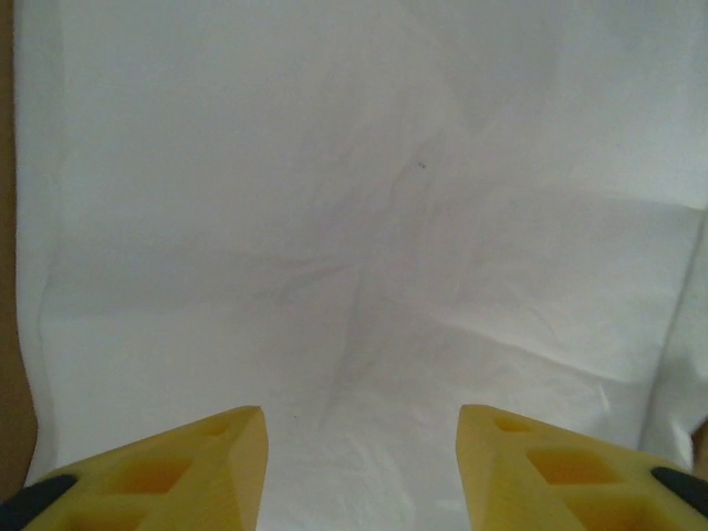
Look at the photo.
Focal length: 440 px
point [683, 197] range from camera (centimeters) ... 12.1
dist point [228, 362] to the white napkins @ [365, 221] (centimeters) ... 6.4
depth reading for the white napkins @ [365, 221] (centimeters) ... 13.4
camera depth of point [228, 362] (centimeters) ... 14.2
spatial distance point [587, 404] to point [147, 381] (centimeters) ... 14.4
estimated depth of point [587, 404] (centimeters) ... 13.8
